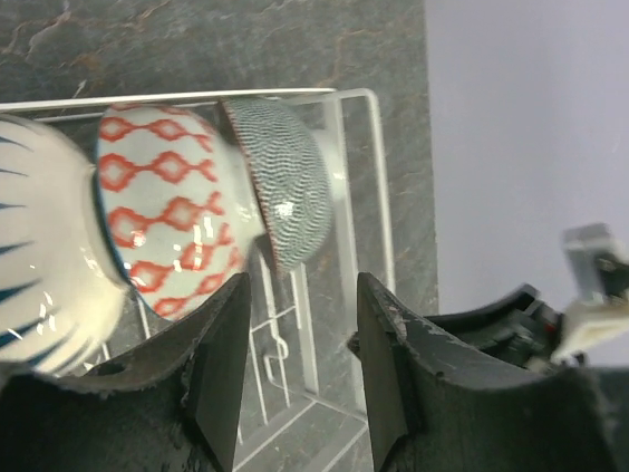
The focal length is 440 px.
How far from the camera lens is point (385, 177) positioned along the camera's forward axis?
541 millimetres

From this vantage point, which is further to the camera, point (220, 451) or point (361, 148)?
point (361, 148)

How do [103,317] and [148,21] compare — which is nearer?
[103,317]

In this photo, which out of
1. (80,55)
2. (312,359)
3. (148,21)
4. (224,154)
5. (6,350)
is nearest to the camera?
(6,350)

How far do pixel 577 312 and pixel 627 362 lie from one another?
1.429 ft

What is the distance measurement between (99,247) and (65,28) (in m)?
0.17

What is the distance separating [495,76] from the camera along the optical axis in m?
0.59

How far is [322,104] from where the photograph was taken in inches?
11.95

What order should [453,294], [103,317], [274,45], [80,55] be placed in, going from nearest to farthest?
[103,317] < [80,55] < [274,45] < [453,294]

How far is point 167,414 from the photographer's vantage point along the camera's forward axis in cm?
6.0

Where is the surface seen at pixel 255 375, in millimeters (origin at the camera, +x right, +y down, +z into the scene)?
(-54, 129, 406)

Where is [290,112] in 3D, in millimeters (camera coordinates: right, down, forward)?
(-14, -71, 249)

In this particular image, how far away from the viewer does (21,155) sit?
14.6cm

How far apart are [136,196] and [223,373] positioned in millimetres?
107

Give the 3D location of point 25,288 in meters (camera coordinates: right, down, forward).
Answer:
(-0.095, 0.017, 0.141)

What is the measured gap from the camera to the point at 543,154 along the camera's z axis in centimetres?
58.2

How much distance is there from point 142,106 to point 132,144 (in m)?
0.03

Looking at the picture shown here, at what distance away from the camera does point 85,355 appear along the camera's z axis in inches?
6.71

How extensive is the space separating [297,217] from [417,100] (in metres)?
0.43

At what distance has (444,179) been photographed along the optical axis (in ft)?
2.21

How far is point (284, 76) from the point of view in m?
0.40

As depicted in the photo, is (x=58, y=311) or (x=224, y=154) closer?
(x=58, y=311)

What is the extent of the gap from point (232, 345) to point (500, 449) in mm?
73
